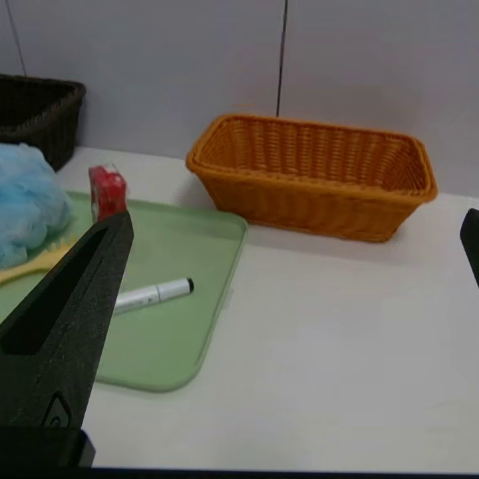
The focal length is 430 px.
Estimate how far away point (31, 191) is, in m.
0.439
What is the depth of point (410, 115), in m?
0.607
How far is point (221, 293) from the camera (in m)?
0.451
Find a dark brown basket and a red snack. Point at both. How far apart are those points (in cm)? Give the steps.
Dark brown basket: pixel (22, 110), depth ≈ 68.4 cm
Red snack: pixel (108, 185), depth ≈ 44.4 cm
Difference across the image ≈ 26.8 cm
Depth difference = 68.4 - 44.4 = 24.0 cm
Distance = √(difference across the image² + depth difference²) = √(26.8² + 24.0²) = 36.0 cm
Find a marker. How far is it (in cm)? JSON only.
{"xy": [138, 298], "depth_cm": 42.2}
